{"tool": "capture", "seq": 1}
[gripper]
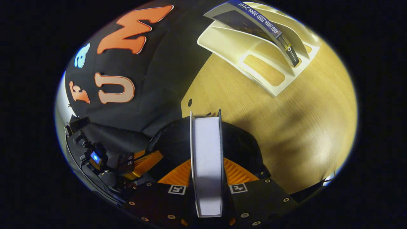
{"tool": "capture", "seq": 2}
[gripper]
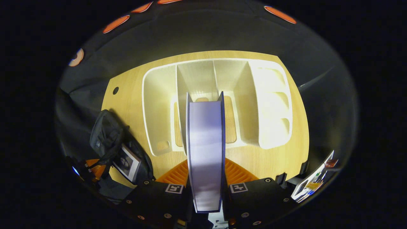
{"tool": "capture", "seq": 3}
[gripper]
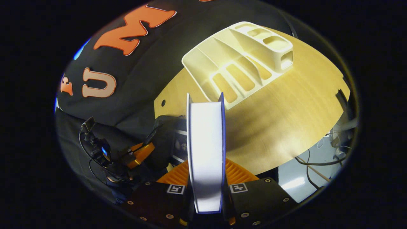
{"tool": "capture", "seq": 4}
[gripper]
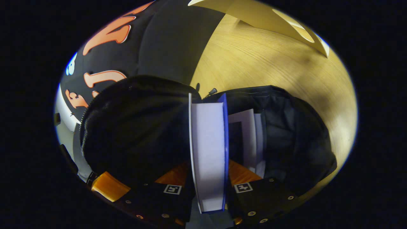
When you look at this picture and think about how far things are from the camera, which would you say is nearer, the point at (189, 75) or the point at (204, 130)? point at (204, 130)
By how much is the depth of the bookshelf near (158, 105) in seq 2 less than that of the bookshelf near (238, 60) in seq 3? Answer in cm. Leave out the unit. 9.5
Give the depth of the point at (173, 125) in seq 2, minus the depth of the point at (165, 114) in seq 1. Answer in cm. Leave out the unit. -54.4
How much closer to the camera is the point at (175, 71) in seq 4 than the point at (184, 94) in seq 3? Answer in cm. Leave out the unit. 8.4
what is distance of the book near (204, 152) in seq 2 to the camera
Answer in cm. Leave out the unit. 8.7
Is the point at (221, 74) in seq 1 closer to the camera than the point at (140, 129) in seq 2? No.
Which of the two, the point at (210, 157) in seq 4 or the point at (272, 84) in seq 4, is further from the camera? point at (272, 84) in seq 4
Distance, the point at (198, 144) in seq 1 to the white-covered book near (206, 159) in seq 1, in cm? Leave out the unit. 2.2
